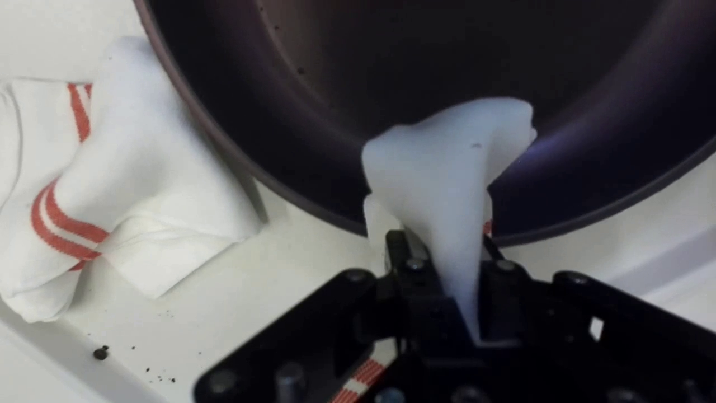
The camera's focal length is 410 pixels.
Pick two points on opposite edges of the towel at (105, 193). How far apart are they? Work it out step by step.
Physical size ~ 15.4 cm
Opposite edges: (64, 83), (142, 293)
Apparent size = sqrt((142 - 64)**2 + (293 - 83)**2) = 224 px
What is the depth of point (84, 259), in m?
0.29
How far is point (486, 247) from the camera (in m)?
0.15
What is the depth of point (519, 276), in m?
0.12
